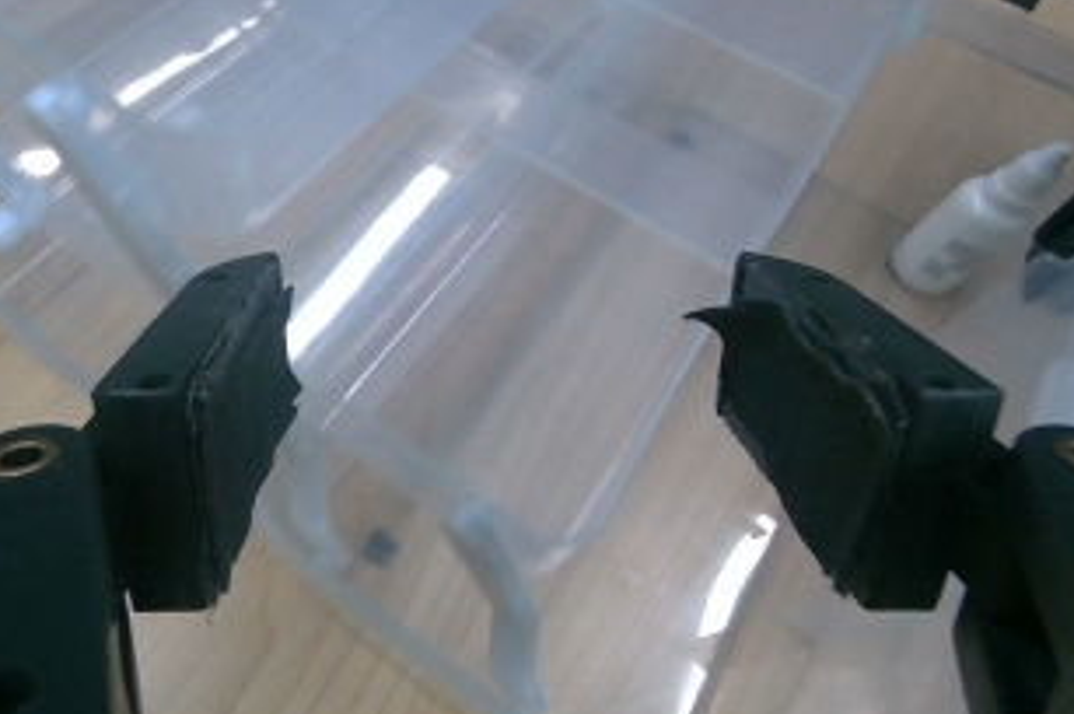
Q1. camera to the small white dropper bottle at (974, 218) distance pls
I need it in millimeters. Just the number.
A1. 312

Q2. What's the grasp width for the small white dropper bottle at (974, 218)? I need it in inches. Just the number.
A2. 1.2

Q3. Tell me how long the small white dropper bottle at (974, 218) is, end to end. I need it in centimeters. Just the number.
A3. 8.9

